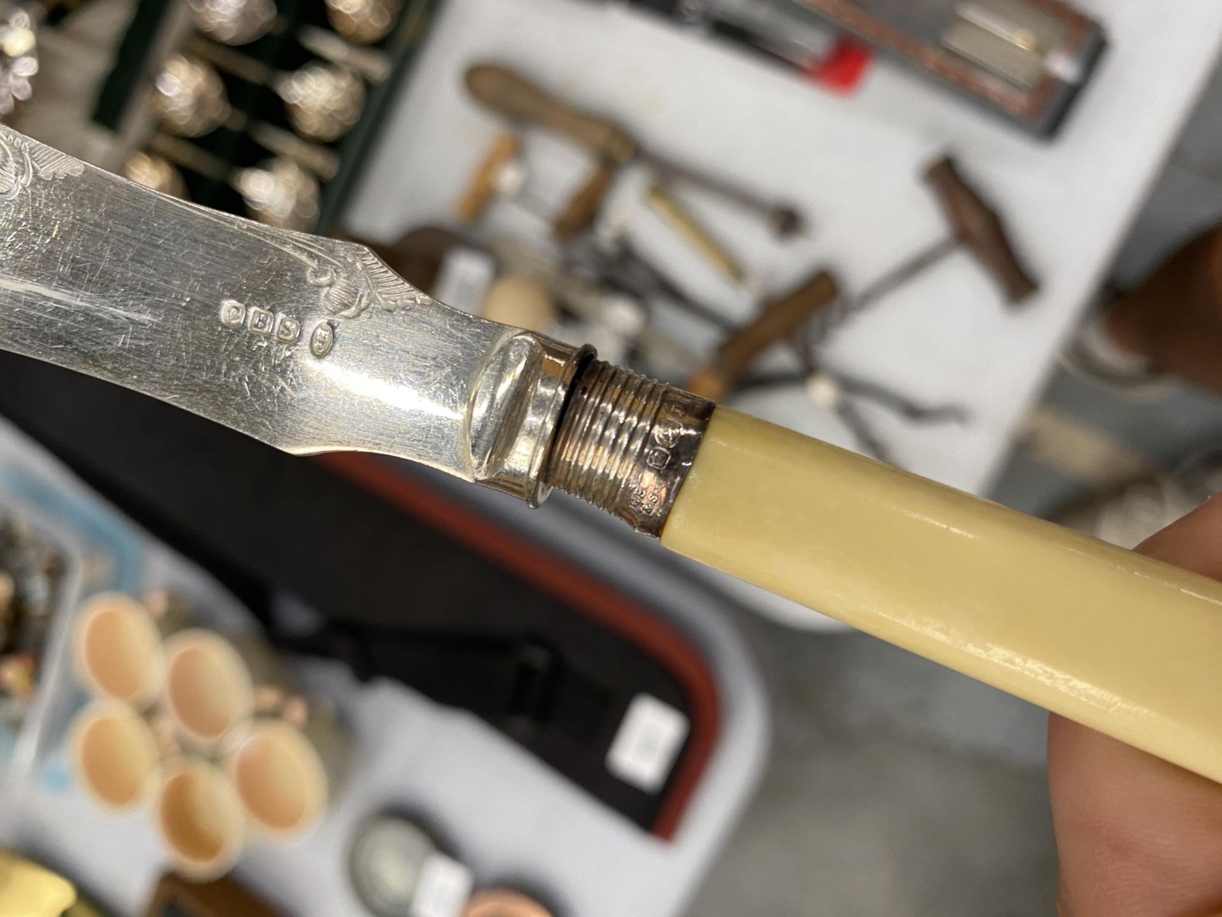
[INFO] the ribbed silver ferrule at <627, 444> → the hallmark stamp on blade at <274, 325> length: 2 inches
[INFO] the hallmark stamp on blade at <274, 325> depth value: 5 inches
